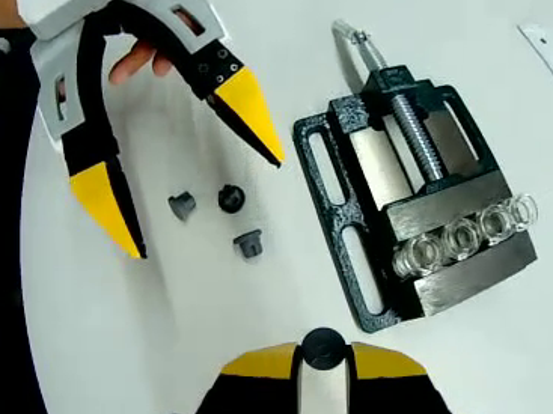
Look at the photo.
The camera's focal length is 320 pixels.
In this image, the depth of the point at <348, 112> is roughly 0.203 meters.
Relative to the camera, the point at <116, 133> sits at a depth of 0.255 meters.
The range from the camera to the point at <529, 176> is 0.191 meters.
The camera's distance to the point at <184, 200> comes out to 0.212 meters.
Looking through the camera, the point at <133, 131> is about 0.252 meters away.
The point at <482, 92> appears at a camera distance of 0.219 meters.
The point at <467, 229> is at a depth of 0.141 meters.
